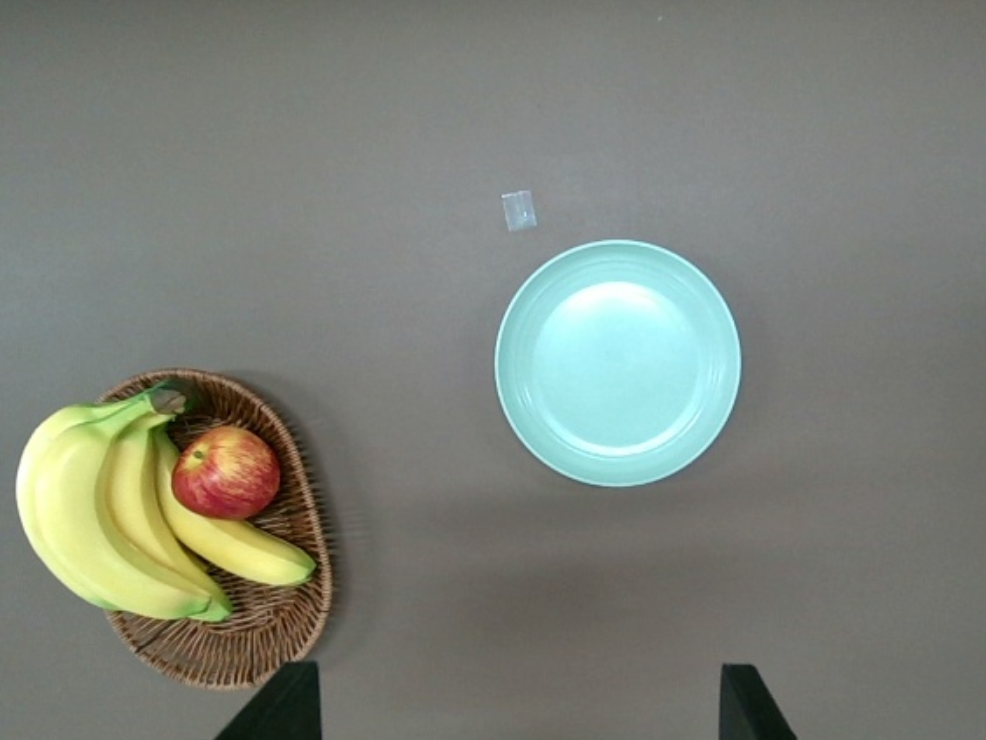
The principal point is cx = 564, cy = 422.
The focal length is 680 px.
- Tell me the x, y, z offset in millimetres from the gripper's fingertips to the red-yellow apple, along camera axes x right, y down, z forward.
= (-254, -21, 365)
